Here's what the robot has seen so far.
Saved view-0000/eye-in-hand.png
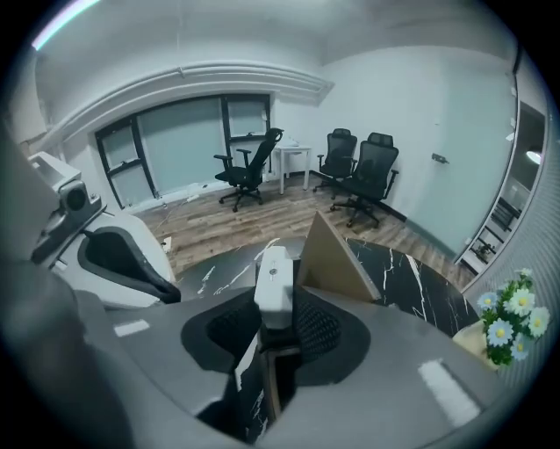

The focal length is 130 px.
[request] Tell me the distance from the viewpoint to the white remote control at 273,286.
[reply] 0.3 feet.
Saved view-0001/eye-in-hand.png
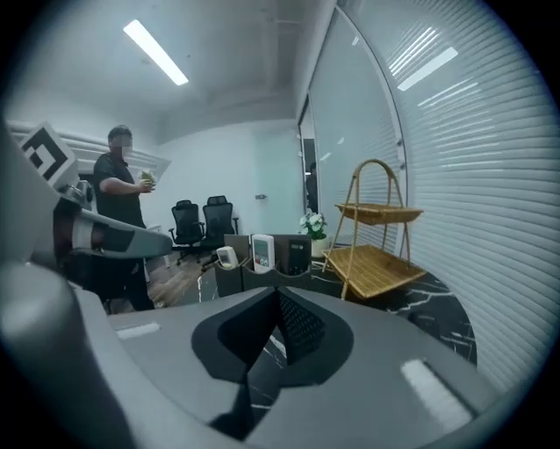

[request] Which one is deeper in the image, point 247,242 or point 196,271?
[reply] Point 196,271.
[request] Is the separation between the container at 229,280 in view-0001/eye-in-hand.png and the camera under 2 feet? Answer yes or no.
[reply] Yes.
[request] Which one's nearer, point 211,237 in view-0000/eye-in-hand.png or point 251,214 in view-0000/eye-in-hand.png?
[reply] Point 211,237 in view-0000/eye-in-hand.png.
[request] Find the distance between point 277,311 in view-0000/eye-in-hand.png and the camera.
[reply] 0.3 feet.
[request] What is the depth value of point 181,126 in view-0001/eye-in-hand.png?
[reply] 6.8 feet.
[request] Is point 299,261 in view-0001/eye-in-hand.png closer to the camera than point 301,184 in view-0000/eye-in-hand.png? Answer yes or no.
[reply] Yes.
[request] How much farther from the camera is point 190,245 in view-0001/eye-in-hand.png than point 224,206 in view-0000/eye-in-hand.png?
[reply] 1.5 feet.
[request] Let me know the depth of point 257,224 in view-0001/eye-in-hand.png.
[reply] 8.0 feet.
